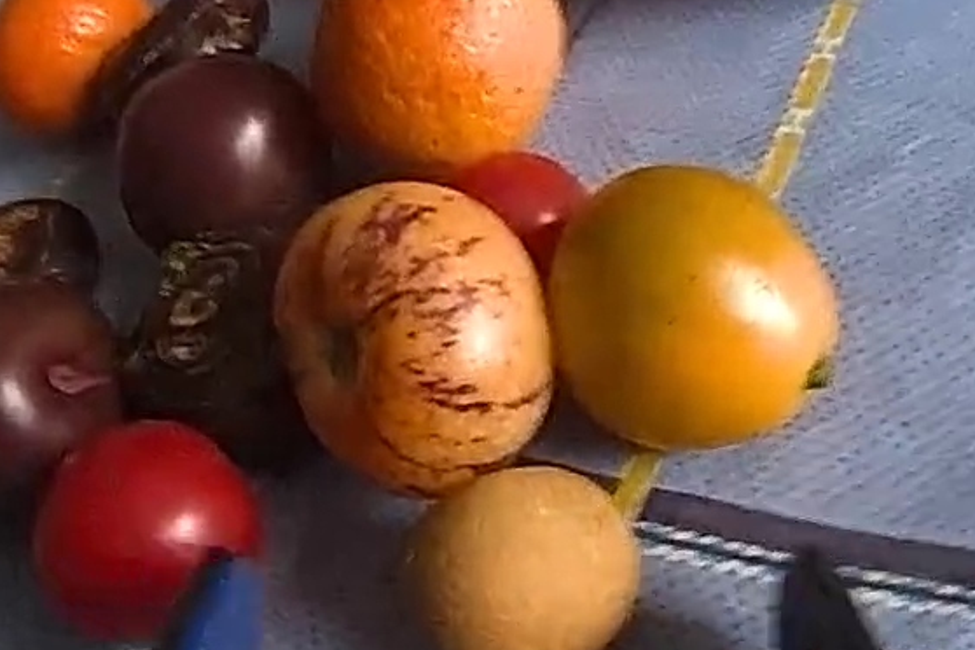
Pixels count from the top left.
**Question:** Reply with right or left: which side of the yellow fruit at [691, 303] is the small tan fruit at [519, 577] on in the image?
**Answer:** Left

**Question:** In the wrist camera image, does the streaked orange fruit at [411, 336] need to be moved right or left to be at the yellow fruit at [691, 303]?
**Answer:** Right

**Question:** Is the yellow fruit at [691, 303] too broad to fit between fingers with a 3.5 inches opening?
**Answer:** No

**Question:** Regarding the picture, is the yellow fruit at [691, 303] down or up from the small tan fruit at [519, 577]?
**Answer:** Up

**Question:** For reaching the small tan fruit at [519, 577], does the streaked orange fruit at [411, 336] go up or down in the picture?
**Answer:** Down

